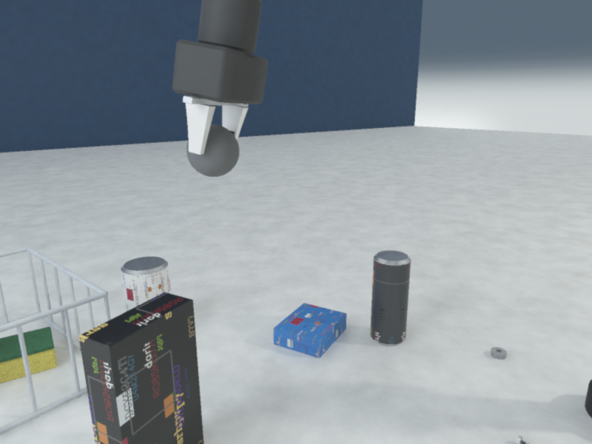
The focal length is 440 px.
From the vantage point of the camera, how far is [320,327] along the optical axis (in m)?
0.648

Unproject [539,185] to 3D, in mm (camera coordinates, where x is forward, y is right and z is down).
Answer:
(1825, 1011, -152)

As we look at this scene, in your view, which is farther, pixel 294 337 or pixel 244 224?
pixel 244 224

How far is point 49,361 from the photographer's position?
1.952 feet

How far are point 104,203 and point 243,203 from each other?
491 millimetres

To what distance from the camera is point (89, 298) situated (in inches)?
20.83

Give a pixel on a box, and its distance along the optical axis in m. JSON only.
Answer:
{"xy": [310, 329], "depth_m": 0.642}

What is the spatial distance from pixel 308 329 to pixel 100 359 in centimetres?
34.5

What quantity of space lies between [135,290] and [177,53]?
347mm

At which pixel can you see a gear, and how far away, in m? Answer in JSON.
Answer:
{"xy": [499, 353], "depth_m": 0.617}

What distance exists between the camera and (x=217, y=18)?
415 millimetres

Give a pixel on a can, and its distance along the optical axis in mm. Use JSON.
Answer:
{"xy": [390, 297], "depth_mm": 626}

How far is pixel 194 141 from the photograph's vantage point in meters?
0.443

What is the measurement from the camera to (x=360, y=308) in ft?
2.513

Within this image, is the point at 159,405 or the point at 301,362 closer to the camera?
the point at 159,405

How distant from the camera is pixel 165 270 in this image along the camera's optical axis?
640mm

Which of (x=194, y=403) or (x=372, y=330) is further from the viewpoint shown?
(x=372, y=330)

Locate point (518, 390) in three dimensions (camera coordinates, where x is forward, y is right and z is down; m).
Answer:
(0.551, 0.278, 0.211)

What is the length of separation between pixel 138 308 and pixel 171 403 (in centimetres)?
9.5

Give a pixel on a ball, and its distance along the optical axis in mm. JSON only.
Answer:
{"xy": [216, 153], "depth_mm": 454}

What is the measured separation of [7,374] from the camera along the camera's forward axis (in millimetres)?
570
